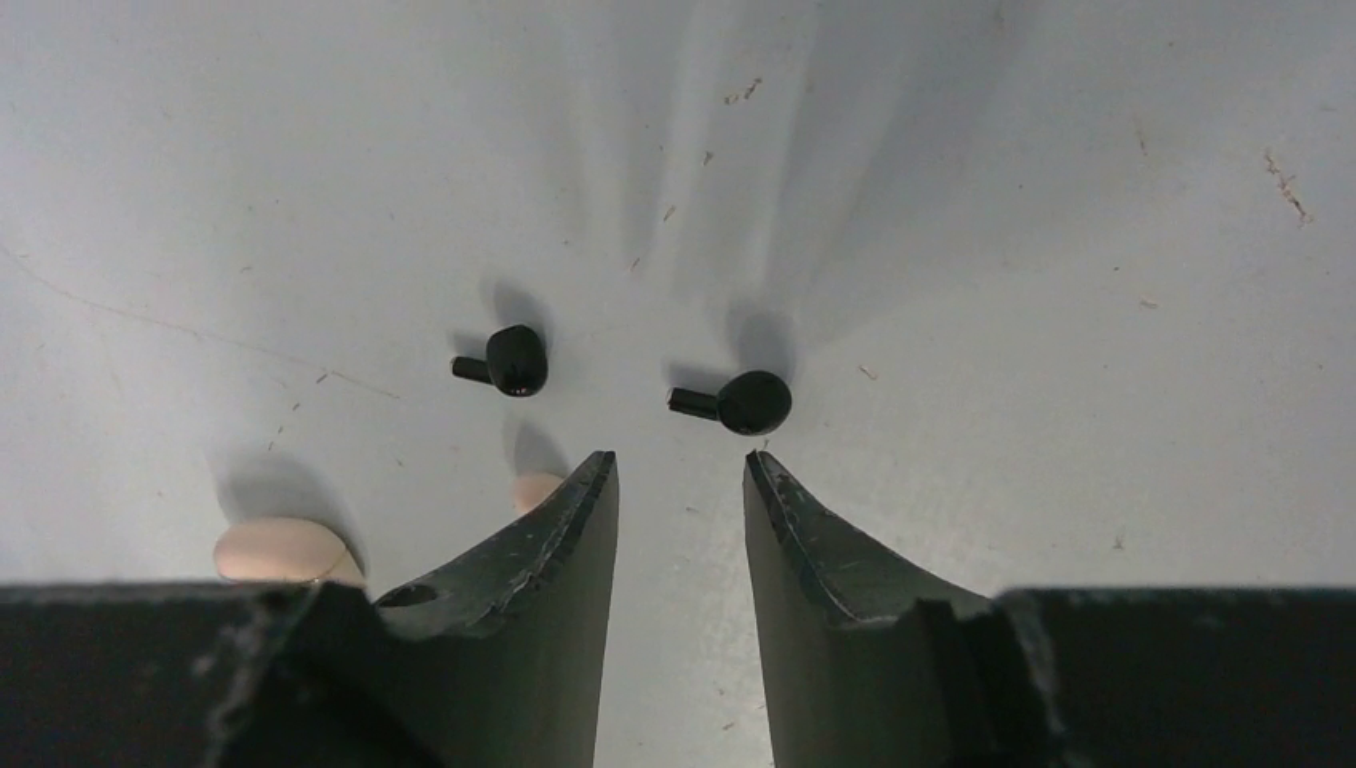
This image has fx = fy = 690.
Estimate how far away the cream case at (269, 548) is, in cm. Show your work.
Physical span ≈ 4.6 cm
Edge pixels: (215, 545), (351, 554)
Span in pixels = √((351 − 215)² + (554 − 545)²) = 136 px
Distance = focal length × physical span / span in pixels = 690 × 4.6 / 136 = 23.3 cm
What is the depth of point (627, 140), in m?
0.147
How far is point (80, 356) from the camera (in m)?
0.243
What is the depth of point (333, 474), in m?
0.231
